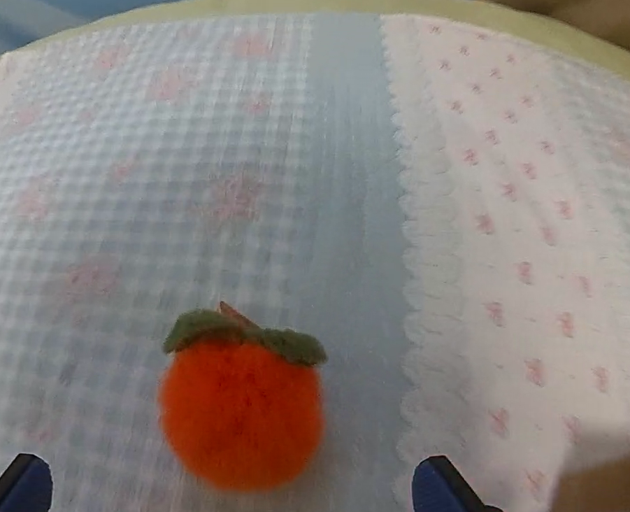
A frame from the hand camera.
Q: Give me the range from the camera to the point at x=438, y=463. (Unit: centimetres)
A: Around 10 centimetres.
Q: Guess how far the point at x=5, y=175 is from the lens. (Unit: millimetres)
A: It's 298 millimetres away.
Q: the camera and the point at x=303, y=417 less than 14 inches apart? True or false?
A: True
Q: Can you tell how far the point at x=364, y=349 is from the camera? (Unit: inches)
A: Looks like 8 inches.
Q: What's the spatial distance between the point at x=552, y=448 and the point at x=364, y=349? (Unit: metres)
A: 0.11 metres
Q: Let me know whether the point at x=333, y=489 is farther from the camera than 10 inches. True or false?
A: False
